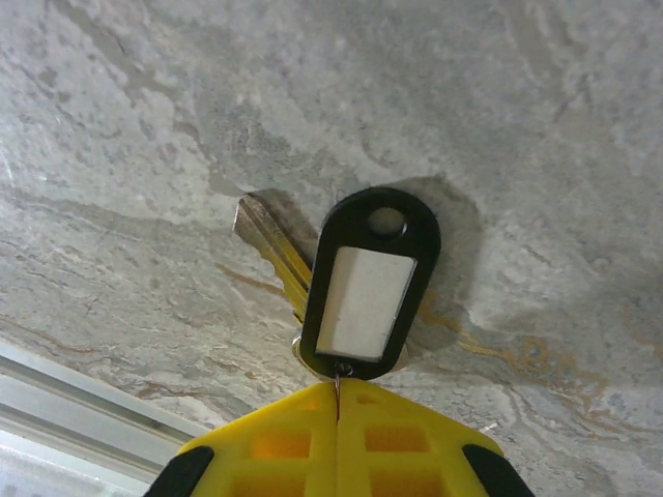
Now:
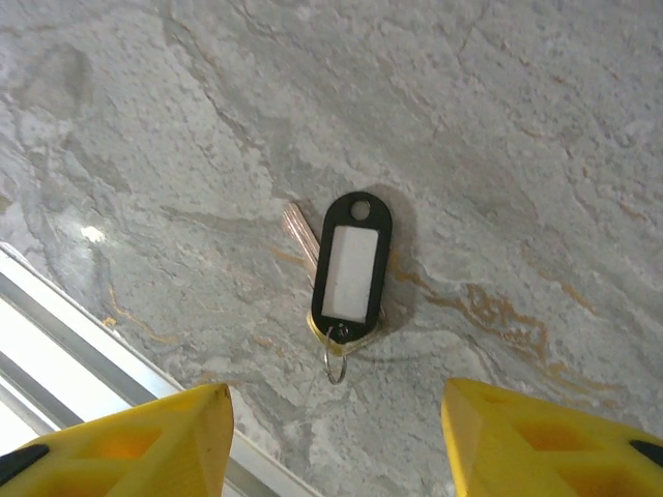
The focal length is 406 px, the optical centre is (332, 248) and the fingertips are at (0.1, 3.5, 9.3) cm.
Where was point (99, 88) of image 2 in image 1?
out of view
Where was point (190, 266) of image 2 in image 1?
[86, 276]
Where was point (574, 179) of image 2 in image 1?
out of view
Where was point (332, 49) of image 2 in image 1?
out of view
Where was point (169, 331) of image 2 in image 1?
[83, 343]
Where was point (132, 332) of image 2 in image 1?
[25, 339]
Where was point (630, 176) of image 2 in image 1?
out of view
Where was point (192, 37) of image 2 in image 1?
out of view
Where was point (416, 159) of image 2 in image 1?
[505, 160]
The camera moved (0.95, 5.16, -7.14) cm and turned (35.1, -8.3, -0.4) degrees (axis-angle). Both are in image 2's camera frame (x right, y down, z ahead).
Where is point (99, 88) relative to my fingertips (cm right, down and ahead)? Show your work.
In image 1: out of view, so can't triangulate
Depth: about 15.5 cm
Right of the camera = (x - centre x) * depth / focal length = (99 - 332) * 15.5 / 406 = -8.9 cm
Down from the camera = (y - centre y) * depth / focal length = (88 - 248) * 15.5 / 406 = -6.1 cm
From the fingertips = (right, down, depth) - fingertips = (-8.9, -6.1, 15.5) - (0.1, 3.5, 9.3) = (-9.0, -9.6, 6.2) cm
Would closing now pinch that exact spot? no
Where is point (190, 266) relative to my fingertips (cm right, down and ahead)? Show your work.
In image 1: (86, 276)
Lens distortion: small
With the camera's turn undone = (86, 276) rotated by (-35.1, 8.3, 0.4) degrees = (108, 559)
Shift in y = 559 - 266 = 293 px
Pixels from centre = 559 - 248 = 311 px
Depth = (focal length * move down - pixels from centre * move ahead) / shift = (406 * 5.16 - 311 * (-7.14)) / 293 = (2094.96 - (-2220.54)) / 293 = 4315.5 / 293 = 14.7 cm
Right of the camera = (x - centre x) * depth / focal length = (190 - 332) * 14.7 / 406 = -5.1 cm
Down from the camera = (y - centre y) * depth / focal length = (266 - 248) * 14.7 / 406 = 0.7 cm
From the fingertips = (right, down, depth) - fingertips = (-5.1, 0.7, 14.7) - (0.1, 3.5, 9.3) = (-5.2, -2.8, 5.4) cm
Would closing now pinch that exact spot? no
